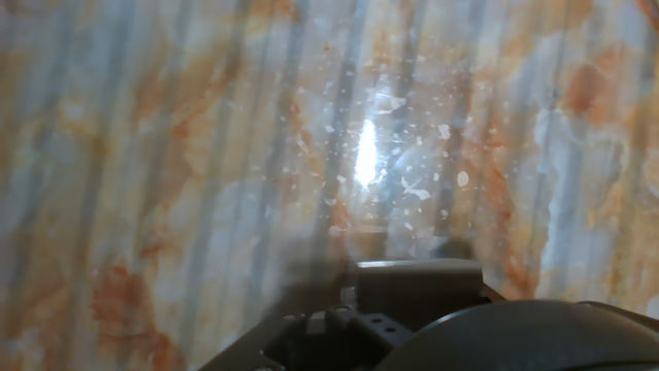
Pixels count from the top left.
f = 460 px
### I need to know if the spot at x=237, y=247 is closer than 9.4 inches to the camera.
No.

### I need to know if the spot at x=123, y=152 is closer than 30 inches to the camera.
Yes.

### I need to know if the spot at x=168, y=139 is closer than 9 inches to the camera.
No.

